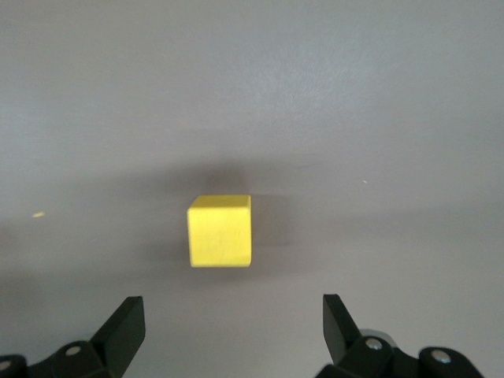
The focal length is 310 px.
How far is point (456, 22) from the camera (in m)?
0.255
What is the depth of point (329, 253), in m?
0.298
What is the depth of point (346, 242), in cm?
29.6
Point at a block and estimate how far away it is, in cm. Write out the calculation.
Position in the image: (221, 231)
Edges: (187, 231), (251, 231)
Size in pixels = 251 − 187 = 64 px
Actual size ≈ 5.3 cm
Distance = focal length × actual size ÷ size in pixels = 310 × 5.3 ÷ 64 = 25.7 cm
